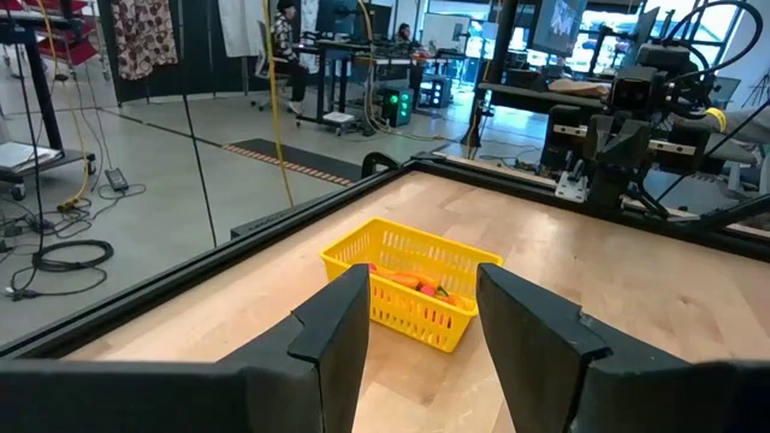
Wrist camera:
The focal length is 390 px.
the yellow tray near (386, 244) approach-axis distance ahead of gripper (millimeters): 308
the yellow tray left-right relation to gripper: left
